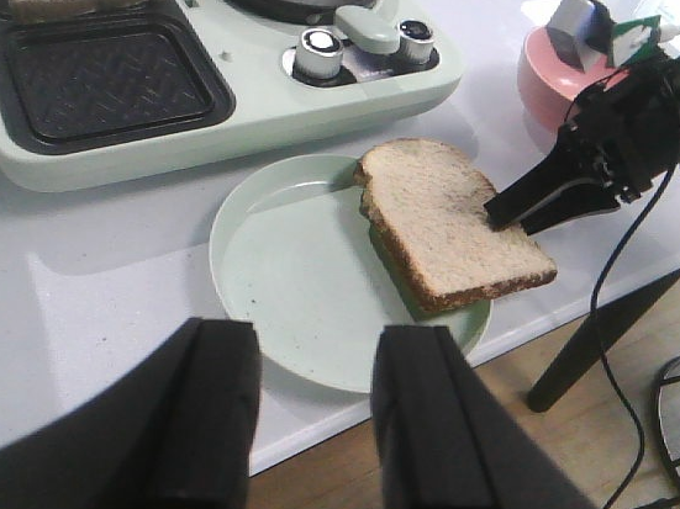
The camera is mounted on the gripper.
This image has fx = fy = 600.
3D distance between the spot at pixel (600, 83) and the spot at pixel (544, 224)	0.100m
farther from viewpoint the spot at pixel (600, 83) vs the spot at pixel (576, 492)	The spot at pixel (600, 83)
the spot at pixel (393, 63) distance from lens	0.462m
